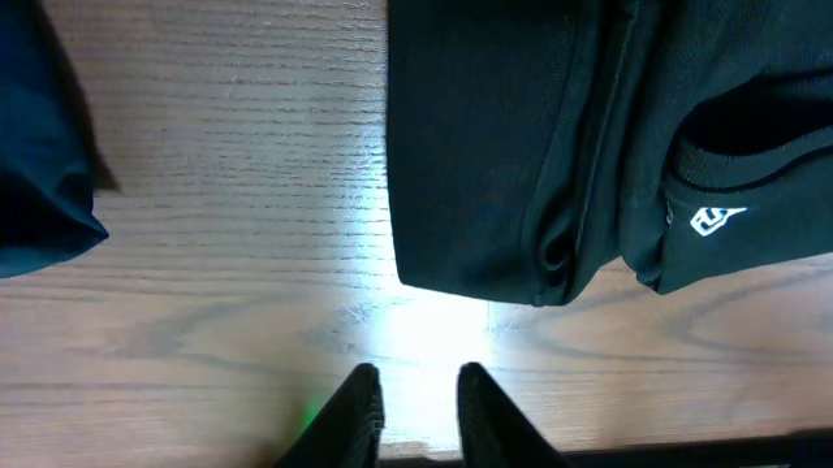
How much further along its pointing direction must the tool tip go to reach the level of the dark cloth located at [50, 228]?
a: 5.5 cm
b: 2.8 cm
a
The dark cloth located at [50, 228] - right of the hand or not?
a: No
b: Yes
a
In the tool frame, where vertically is the dark cloth located at [50, 228] compared with the gripper's line of pointing, in cm?
up by 1.3 cm
